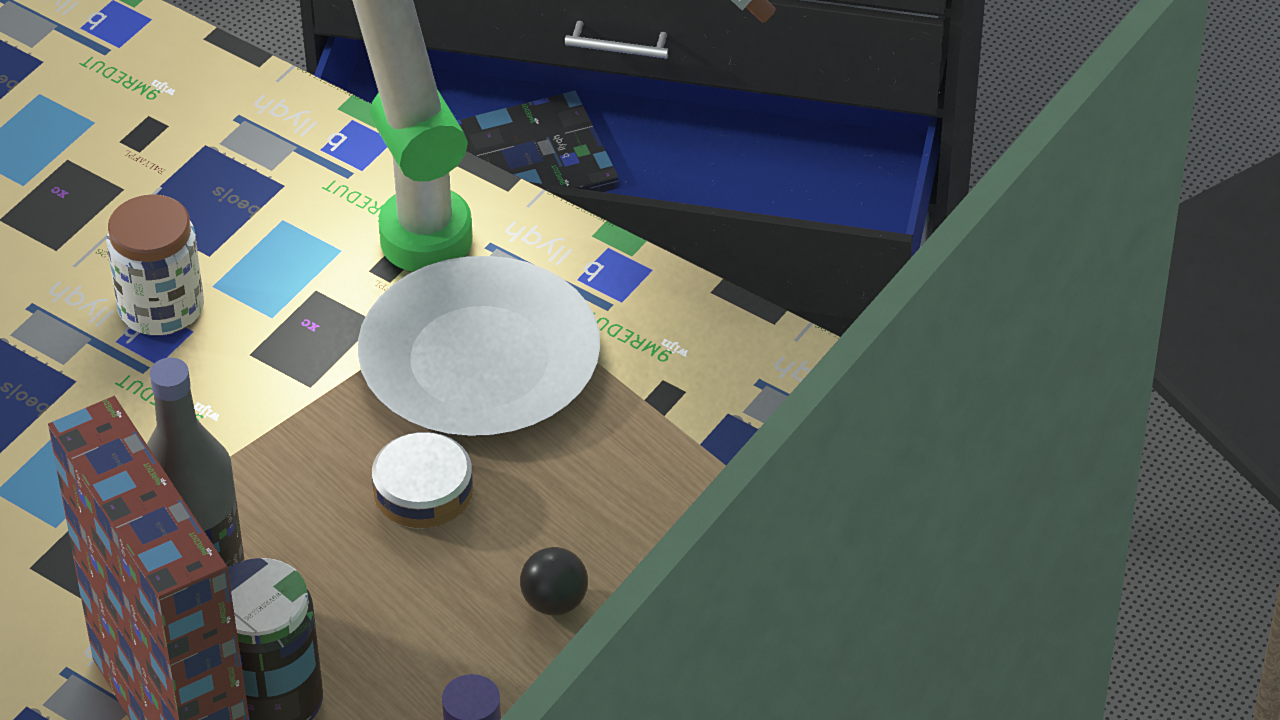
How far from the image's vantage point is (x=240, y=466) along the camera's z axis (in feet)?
10.392

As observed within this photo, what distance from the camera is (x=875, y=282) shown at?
160.30 inches

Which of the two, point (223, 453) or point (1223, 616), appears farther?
point (1223, 616)

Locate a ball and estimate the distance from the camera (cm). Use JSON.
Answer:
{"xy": [554, 581], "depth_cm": 301.6}

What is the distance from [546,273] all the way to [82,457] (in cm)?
62.6

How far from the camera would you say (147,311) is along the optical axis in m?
3.241

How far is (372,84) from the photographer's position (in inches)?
172.40

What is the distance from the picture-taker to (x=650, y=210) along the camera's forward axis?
405.8 centimetres

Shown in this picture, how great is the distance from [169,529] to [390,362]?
52.7cm

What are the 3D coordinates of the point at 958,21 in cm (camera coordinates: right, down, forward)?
(34.9, -37.1, 402.8)

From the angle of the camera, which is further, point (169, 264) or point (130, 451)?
point (169, 264)

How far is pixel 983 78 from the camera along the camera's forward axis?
190.71 inches

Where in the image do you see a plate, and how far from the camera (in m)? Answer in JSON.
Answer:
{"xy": [478, 345], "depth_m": 3.255}

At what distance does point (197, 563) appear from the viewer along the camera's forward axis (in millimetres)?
2715

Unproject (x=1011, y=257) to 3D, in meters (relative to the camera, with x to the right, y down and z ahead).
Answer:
(0.265, -0.073, 2.622)

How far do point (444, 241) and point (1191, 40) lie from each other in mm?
811

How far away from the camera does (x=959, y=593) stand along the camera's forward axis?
2.867 metres

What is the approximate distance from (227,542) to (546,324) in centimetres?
43.7

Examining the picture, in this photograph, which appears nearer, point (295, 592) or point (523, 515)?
point (295, 592)
